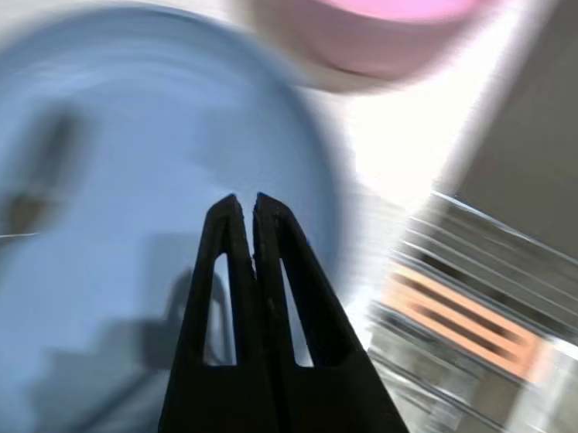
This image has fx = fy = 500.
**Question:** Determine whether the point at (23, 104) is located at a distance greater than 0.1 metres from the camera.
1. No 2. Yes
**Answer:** 2

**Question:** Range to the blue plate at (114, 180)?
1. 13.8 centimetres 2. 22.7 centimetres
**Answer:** 2

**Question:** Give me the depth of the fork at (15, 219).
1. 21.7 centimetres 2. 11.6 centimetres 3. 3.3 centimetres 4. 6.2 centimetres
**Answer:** 1

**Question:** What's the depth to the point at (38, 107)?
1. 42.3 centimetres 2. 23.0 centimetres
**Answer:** 2

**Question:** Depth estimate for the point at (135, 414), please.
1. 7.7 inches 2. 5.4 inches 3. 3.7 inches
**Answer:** 1

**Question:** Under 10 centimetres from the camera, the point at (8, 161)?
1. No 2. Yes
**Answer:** 1

